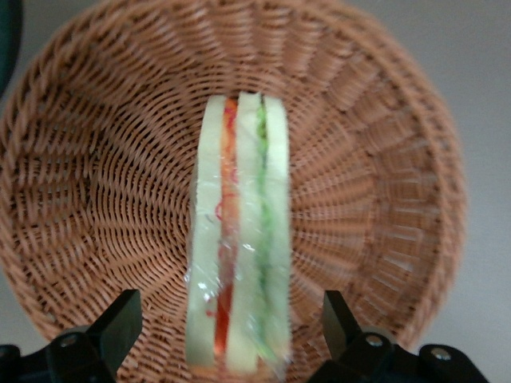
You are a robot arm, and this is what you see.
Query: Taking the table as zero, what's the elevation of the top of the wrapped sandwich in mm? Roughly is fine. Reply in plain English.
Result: It reaches 116 mm.
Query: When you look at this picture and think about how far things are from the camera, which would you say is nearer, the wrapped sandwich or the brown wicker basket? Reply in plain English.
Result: Should be the wrapped sandwich.
